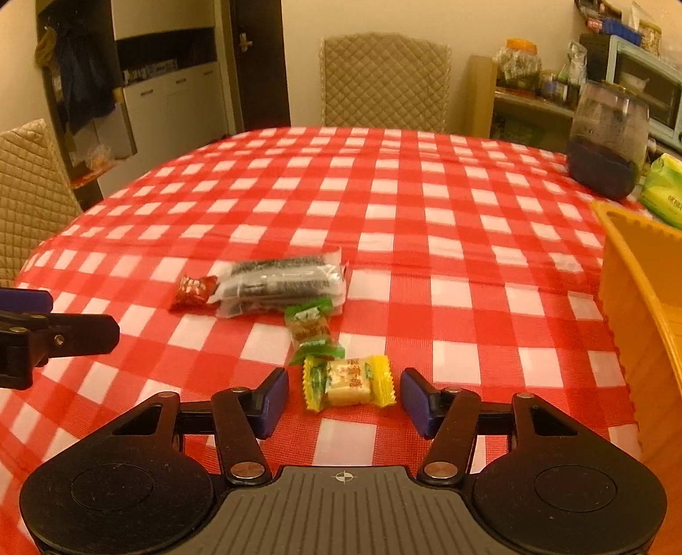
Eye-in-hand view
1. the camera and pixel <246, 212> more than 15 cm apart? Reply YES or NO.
YES.
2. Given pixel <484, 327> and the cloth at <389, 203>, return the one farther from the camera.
The cloth at <389, 203> is more distant.
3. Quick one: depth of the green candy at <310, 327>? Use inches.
The depth is 7.1 in.
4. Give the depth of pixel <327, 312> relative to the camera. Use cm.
19.2 cm, roughly.
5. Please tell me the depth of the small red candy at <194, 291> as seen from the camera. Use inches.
I'd say 8.2 in.
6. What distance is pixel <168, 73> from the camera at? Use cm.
Its depth is about 186.3 cm.
